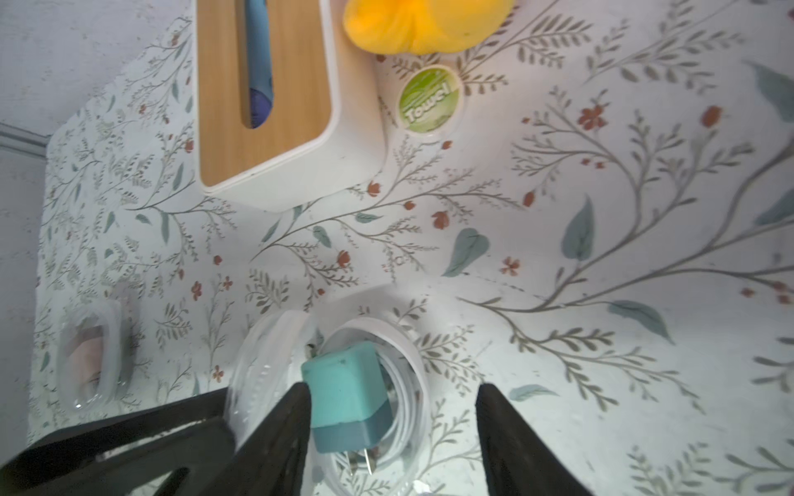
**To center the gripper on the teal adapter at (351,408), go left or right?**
Left.

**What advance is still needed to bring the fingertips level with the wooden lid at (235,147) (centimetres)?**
Approximately 13 centimetres.

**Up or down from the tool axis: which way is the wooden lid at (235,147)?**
Up.

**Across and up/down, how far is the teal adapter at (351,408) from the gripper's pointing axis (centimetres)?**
2 centimetres left, 4 centimetres down.

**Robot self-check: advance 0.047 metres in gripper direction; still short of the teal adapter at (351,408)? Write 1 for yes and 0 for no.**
0

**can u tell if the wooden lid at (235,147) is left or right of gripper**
Left.

